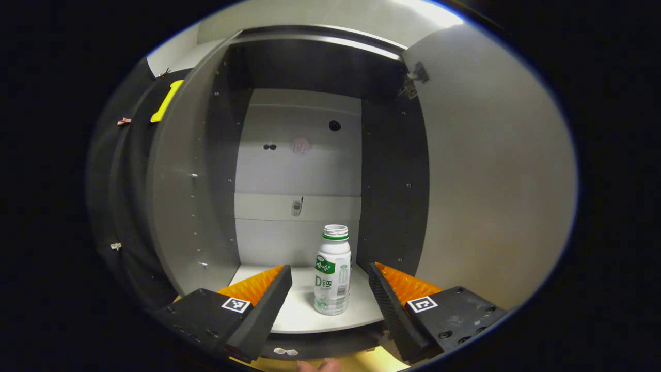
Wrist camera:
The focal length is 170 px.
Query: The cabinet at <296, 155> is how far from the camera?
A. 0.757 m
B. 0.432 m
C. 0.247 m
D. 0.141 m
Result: B
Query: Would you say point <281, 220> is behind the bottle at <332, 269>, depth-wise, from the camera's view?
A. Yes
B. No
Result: A
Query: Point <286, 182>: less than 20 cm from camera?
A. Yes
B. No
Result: B
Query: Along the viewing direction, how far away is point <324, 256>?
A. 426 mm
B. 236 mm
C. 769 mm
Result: B
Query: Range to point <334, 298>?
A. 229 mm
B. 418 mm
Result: A
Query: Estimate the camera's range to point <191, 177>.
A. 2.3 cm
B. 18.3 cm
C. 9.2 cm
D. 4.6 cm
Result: B
